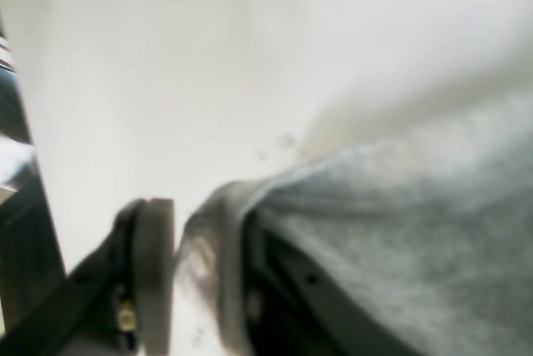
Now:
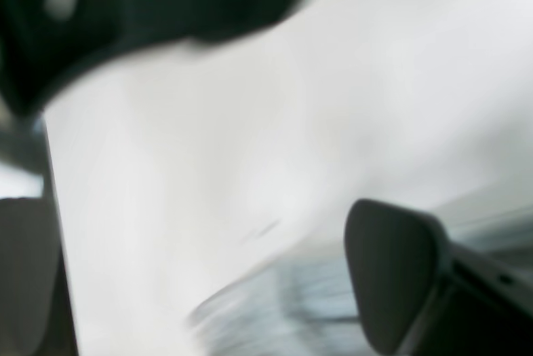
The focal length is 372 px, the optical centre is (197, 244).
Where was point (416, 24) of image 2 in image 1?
out of view
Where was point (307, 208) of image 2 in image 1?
[360, 100]
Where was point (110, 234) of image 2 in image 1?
[104, 167]
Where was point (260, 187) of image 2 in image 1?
[292, 81]
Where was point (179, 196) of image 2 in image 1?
[185, 108]
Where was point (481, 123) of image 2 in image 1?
out of view
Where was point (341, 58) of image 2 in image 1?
out of view
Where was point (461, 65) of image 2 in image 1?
out of view
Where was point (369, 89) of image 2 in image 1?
out of view
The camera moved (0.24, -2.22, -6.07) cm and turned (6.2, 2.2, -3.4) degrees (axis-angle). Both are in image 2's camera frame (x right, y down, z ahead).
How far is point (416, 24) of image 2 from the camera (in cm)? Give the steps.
In image 1: out of view, so can't triangulate
Estimated depth: about 25.3 cm
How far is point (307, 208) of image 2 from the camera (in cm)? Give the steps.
In image 1: (360, 100)
Lens distortion: small
With the camera's turn undone = (360, 100) rotated by (-6.2, -2.2, 3.4) degrees = (345, 155)
Disparity in y = 155 - 208 = -53 px
Pixels from centre = 155 - 244 = -89 px
Depth = (focal length * move down - pixels from centre * move ahead) / disparity = (372 * (-2.22) - (-89) * (-6.07)) / (-53) = (-825.84 - 540.23) / (-53) = -1366.07 / (-53) = 25.8 cm
